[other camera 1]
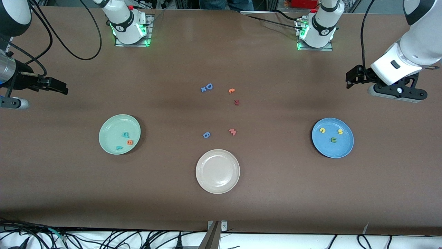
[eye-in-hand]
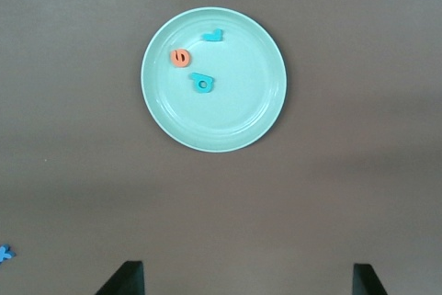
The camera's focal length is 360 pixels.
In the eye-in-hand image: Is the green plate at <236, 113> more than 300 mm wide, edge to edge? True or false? False
